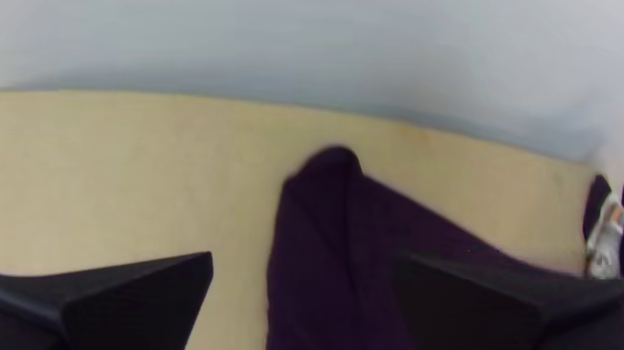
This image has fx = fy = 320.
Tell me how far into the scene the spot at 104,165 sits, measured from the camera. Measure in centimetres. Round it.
about 25 centimetres
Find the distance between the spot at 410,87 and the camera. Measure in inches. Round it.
about 14 inches
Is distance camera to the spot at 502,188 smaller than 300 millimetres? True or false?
false
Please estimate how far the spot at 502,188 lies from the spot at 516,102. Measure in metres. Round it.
about 0.13 metres
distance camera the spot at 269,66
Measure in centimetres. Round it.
about 31 centimetres
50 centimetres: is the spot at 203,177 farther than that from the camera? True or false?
false
